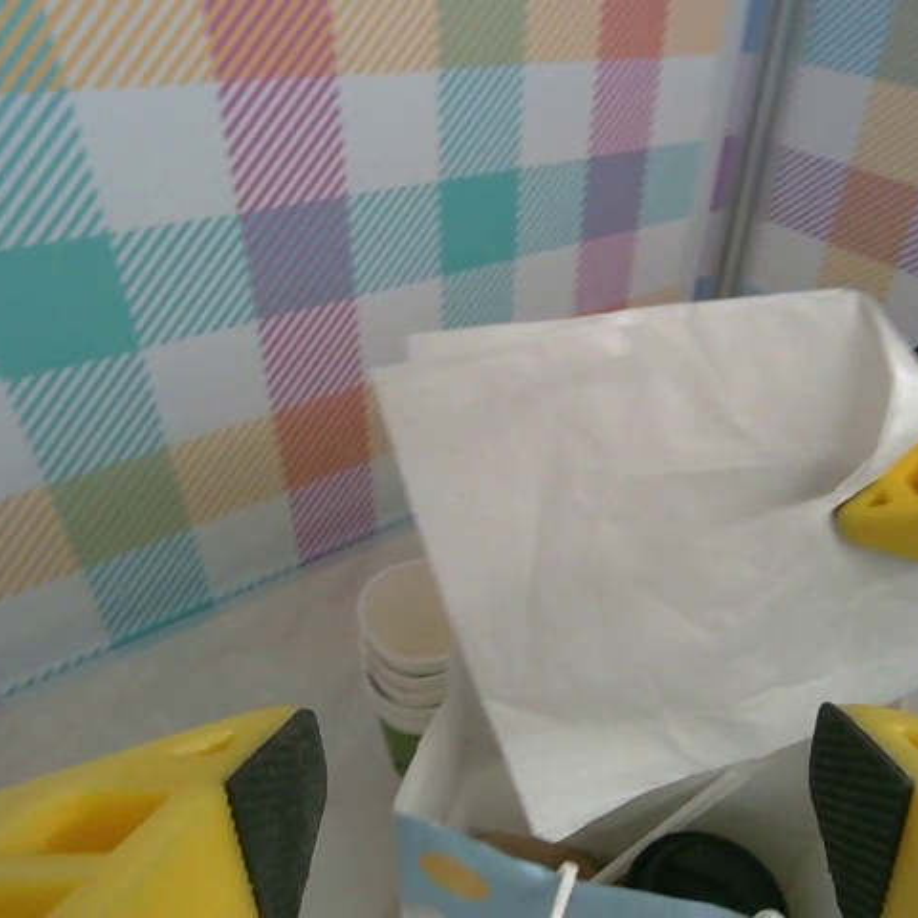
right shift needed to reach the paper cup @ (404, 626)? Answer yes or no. No.
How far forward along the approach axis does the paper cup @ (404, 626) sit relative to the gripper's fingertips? Roughly 32.5 cm.
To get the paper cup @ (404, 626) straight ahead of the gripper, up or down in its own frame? Down.
